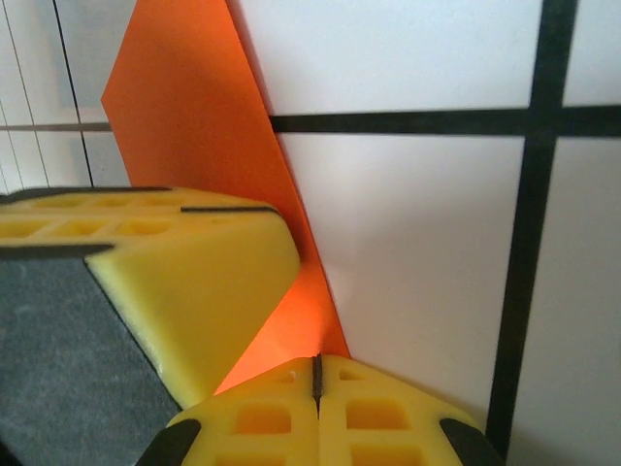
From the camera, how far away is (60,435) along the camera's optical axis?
6.8 cm

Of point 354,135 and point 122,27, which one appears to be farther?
point 122,27

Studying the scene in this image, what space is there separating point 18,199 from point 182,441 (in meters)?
0.077

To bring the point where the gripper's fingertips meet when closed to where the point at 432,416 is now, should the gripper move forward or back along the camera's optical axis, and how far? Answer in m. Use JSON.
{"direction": "back", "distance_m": 0.029}

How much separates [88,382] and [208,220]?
0.116 ft

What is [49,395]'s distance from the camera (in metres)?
0.065

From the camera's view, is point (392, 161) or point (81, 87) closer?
point (392, 161)

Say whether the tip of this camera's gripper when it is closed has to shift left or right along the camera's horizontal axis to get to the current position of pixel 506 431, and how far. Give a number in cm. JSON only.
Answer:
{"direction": "right", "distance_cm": 3.2}

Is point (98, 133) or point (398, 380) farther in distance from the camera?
point (98, 133)

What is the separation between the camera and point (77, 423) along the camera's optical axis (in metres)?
0.068

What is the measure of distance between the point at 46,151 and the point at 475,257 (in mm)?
278

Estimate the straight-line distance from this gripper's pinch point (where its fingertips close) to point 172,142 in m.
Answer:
0.084

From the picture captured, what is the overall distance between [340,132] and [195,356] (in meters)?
0.050

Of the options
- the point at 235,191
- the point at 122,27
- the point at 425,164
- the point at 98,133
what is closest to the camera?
the point at 425,164

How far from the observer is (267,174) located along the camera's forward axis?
0.092 meters

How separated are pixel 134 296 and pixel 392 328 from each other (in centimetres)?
4.9

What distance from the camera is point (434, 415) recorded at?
64mm

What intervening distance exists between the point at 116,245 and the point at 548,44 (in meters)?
0.070

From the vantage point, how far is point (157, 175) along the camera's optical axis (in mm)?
135

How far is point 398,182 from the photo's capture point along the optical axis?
6.8 centimetres

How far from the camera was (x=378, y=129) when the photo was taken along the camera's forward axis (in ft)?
0.225

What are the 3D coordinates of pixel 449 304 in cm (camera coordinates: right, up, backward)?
(2.5, -1.2, -6.7)

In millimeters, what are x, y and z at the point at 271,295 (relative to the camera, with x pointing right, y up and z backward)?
(-8, -13, -83)

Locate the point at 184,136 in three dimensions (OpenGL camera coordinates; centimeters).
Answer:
(-3.8, 3.0, -11.5)

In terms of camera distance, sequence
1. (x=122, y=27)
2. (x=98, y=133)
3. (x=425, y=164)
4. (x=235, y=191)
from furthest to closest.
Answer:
(x=98, y=133)
(x=122, y=27)
(x=235, y=191)
(x=425, y=164)

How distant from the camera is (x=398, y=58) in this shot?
63mm

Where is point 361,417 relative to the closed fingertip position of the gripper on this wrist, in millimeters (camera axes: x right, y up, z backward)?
(8, 0, 21)
